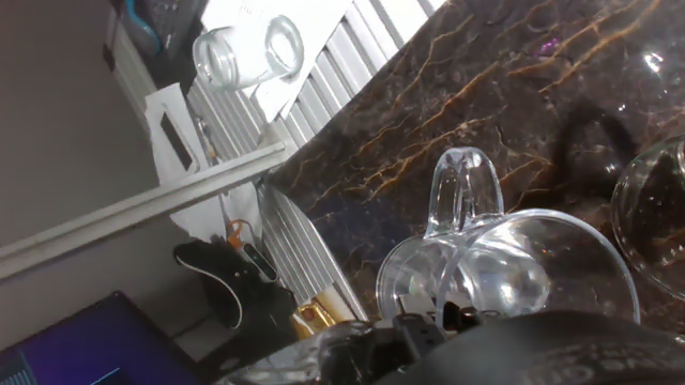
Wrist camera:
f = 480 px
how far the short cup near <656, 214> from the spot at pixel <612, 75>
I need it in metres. 0.102
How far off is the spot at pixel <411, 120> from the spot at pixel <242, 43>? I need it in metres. 0.238
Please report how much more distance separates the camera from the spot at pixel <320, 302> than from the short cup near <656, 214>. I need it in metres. 0.336
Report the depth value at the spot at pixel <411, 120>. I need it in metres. 0.444
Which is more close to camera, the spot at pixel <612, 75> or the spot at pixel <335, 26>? spot at pixel <612, 75>
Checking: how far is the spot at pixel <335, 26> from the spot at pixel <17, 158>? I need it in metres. 0.930
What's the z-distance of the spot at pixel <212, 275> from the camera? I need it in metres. 0.787
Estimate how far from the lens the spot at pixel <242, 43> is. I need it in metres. 0.559
